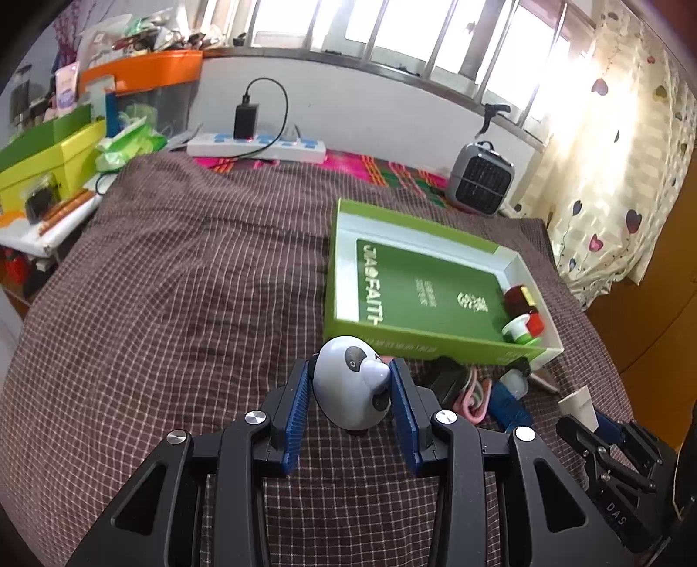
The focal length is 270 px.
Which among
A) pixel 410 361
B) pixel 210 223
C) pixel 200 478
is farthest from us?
pixel 210 223

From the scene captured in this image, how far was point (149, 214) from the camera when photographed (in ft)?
0.72

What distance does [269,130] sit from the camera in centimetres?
51.8

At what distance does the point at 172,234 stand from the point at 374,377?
0.742 feet

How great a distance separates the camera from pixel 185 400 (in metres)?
0.13

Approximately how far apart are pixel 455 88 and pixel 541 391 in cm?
66.2

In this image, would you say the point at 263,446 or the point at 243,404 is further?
the point at 243,404

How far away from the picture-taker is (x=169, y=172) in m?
0.26

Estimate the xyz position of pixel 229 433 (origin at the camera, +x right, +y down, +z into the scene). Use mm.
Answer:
(-36, 41, 68)

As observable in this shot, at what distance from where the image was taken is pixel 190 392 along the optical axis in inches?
5.41

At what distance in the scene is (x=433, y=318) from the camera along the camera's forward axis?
228 millimetres

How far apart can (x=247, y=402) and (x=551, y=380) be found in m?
0.28

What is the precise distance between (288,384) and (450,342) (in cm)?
12.5

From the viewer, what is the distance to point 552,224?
20.33 inches

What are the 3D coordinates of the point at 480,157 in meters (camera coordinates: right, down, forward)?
(0.231, -0.242, 0.381)

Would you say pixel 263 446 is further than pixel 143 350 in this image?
No

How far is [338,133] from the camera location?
0.53 m

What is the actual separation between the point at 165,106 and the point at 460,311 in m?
0.65

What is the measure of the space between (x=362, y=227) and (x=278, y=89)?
1.517 feet

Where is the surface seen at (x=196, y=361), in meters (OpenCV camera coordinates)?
(-0.099, 0.043, 0.153)

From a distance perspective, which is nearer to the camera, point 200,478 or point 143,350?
point 200,478

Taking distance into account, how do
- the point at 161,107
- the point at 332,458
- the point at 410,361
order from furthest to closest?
the point at 161,107
the point at 410,361
the point at 332,458

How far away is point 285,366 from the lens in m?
0.17
